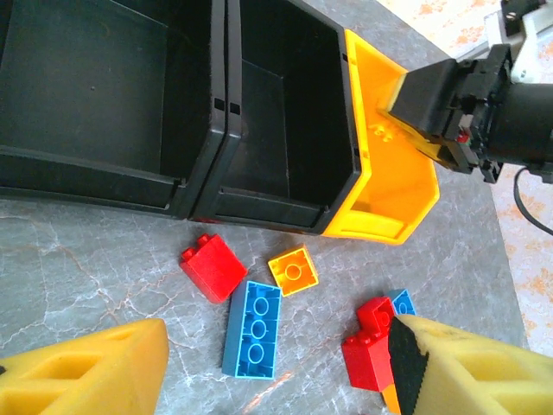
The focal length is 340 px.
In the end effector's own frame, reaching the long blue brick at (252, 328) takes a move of 1.7 cm left, 11.4 cm down and 11.4 cm forward.
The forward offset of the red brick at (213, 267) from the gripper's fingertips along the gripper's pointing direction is 12.7 cm.
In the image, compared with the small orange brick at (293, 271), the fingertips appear lower.
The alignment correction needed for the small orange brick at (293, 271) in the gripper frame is 1.4 cm right and 9.6 cm down.
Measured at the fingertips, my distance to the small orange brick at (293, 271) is 18.7 cm.
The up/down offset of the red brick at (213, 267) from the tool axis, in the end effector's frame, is 6.9 cm down.
